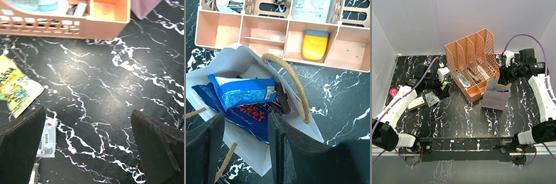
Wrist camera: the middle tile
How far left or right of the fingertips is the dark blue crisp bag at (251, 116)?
Measured left/right from the fingertips, the dark blue crisp bag at (251, 116) sits 3 mm right.
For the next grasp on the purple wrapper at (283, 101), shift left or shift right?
In this image, the purple wrapper at (283, 101) sits on the gripper's right.
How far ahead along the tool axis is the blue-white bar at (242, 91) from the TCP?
The forward distance from the fingertips along the approach axis to the blue-white bar at (242, 91) is 73 mm.
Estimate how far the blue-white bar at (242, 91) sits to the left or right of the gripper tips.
The left/right gap between the gripper fingers and the blue-white bar at (242, 91) measures 9 mm left.
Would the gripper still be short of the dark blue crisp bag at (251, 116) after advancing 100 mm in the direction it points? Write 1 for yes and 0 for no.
0
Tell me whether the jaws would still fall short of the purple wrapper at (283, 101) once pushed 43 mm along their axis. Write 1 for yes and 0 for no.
1
